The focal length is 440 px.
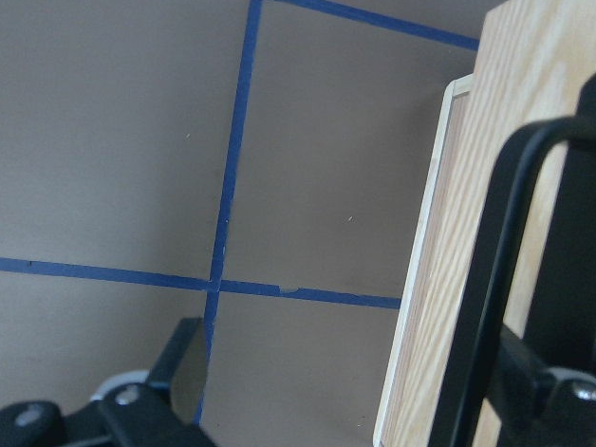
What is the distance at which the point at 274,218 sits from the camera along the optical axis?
36.7cm

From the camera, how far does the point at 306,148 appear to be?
364mm

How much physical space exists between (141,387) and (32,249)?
287 millimetres

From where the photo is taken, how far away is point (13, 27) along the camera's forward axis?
317 mm

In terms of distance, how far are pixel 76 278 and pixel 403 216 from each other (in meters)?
0.272

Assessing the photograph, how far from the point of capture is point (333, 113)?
364 millimetres

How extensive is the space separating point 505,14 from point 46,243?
344 millimetres

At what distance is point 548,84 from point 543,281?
0.100 metres

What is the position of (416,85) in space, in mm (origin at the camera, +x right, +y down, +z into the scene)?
(100, -116, 373)

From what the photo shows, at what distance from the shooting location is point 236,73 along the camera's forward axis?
0.347 metres

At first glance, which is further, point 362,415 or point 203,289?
point 362,415

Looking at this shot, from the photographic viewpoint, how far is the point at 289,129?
1.180ft

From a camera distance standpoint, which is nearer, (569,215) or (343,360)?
(569,215)

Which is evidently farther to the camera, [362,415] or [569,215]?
[362,415]

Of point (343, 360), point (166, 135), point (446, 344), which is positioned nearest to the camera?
point (446, 344)

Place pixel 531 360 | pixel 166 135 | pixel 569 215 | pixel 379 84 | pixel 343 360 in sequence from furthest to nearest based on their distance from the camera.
pixel 343 360 > pixel 379 84 > pixel 166 135 > pixel 569 215 > pixel 531 360

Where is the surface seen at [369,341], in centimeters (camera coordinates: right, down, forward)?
(6.4, 10.5, 39.7)

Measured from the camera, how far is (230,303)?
0.370m

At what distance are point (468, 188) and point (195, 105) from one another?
0.698 ft

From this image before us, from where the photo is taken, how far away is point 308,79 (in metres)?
0.357

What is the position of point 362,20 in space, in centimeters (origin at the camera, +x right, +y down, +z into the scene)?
(5.2, -16.5, 35.9)

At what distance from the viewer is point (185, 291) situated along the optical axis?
1.190 feet

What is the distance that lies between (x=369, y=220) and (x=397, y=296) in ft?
0.243
